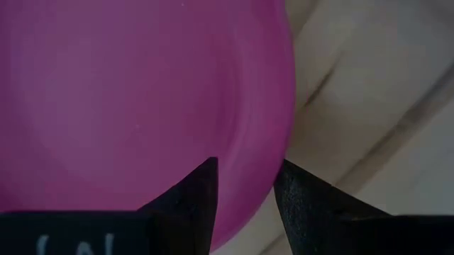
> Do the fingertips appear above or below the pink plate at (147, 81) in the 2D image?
Below
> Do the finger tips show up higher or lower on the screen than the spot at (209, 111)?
Lower
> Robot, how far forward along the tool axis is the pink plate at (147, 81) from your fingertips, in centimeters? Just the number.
1.9
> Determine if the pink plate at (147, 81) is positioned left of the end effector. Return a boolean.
True
